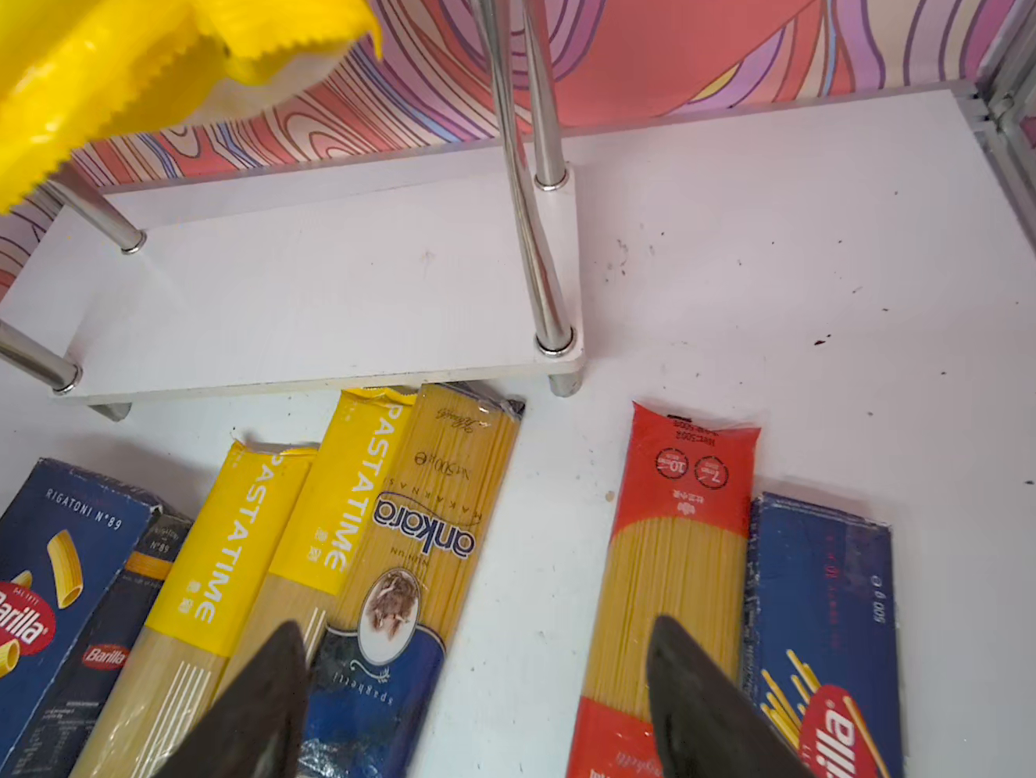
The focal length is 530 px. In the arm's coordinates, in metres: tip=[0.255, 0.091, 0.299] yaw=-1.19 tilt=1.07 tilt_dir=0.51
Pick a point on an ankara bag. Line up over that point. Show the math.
Ankara bag: at (420, 528)
Going straight down, the gripper lands at: (574, 700)
Gap right in the picture: about -0.095 m
Gap up in the picture: about 0.098 m
Picture right, in the arm's axes = (cos(yaw), sin(yaw)) = (cos(-1.19), sin(-1.19)) = (0.372, -0.928)
Picture up, in the arm's axes = (-sin(yaw), cos(yaw)) = (0.928, 0.372)
Move = gap right * picture right + gap up * picture up = -0.095 * (0.372, -0.928) + 0.098 * (0.928, 0.372) = (0.056, 0.125) m
Target = tip + move = (0.255, 0.091) + (0.056, 0.125) = (0.311, 0.216) m
Length of the move = sqrt(0.056^2 + 0.125^2) = 0.137 m
Lined up to begin with (within 0.02 m)? 0.137 >= 0.02, so no
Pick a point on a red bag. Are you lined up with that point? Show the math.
Red bag: at (680, 546)
Going straight down, the gripper lands at: (574, 700)
Gap right in the picture: about 0.079 m
Gap up in the picture: about 0.076 m
Picture right, in the arm's axes = (cos(yaw), sin(yaw)) = (cos(-1.19), sin(-1.19)) = (0.372, -0.928)
Picture up, in the arm's axes = (-sin(yaw), cos(yaw)) = (0.928, 0.372)
Move = gap right * picture right + gap up * picture up = 0.079 * (0.372, -0.928) + 0.076 * (0.928, 0.372) = (0.100, -0.045) m
Target = tip + move = (0.255, 0.091) + (0.100, -0.045) = (0.355, 0.046) m
Length of the move = sqrt(0.100^2 + (-0.045)^2) = 0.110 m
Lined up (within 0.02 m)? 0.110 >= 0.02, so no
